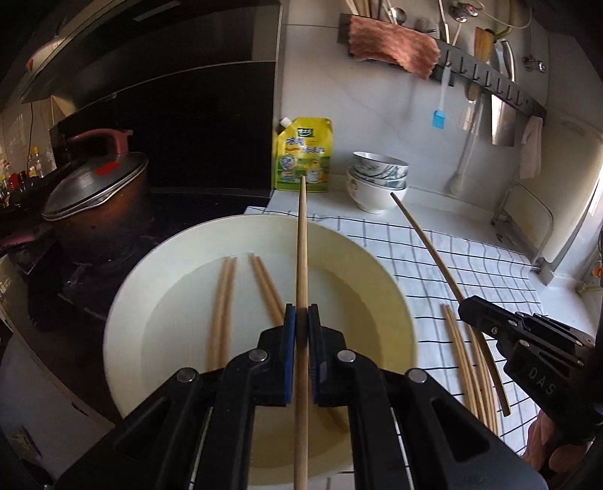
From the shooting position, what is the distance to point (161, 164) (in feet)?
1.521

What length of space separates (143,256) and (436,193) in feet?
2.187

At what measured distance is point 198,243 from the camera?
27.3 centimetres

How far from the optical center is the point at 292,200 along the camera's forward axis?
498mm

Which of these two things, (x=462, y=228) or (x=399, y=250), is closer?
(x=399, y=250)

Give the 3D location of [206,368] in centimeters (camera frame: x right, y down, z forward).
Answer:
(-9.2, 11.1, 19.1)

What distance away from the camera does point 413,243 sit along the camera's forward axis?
0.399 m

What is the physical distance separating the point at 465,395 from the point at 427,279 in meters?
0.202

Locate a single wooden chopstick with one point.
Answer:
(301,256)

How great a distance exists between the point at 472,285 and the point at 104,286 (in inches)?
23.83

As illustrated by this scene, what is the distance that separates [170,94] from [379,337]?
586mm

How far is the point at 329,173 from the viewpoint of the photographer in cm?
53.4

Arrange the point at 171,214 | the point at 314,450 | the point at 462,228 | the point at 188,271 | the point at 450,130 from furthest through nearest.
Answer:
1. the point at 462,228
2. the point at 450,130
3. the point at 171,214
4. the point at 188,271
5. the point at 314,450

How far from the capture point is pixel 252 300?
259mm

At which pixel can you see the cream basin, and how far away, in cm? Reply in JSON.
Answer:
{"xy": [396, 294], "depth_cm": 21.7}

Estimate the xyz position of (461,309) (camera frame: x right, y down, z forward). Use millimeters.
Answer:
(123, 43, 143)

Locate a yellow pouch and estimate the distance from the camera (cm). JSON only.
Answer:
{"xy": [304, 158], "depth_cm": 49.8}

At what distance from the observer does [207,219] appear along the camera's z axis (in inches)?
16.64

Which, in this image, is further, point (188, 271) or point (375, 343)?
point (188, 271)

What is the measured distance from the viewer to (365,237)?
0.399 metres

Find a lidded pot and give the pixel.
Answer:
[94,188]
